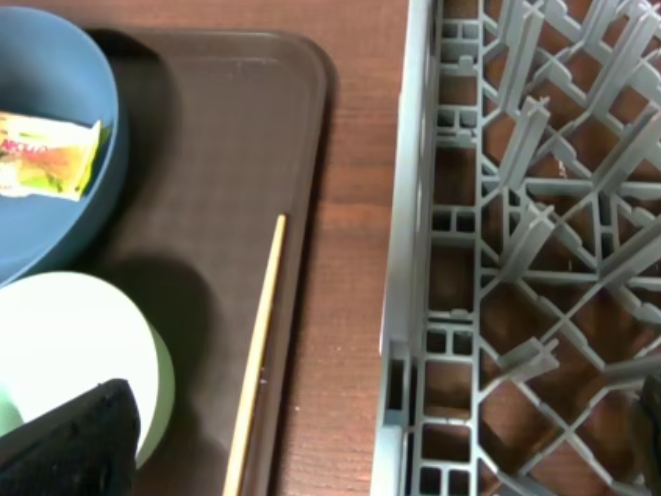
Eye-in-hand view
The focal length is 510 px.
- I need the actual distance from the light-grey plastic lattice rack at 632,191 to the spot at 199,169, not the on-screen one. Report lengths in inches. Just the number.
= 10.4
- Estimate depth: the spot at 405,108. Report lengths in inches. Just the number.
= 8.4
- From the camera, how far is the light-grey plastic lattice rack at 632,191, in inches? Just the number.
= 10.7
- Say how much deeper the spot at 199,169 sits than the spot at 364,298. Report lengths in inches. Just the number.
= 1.7
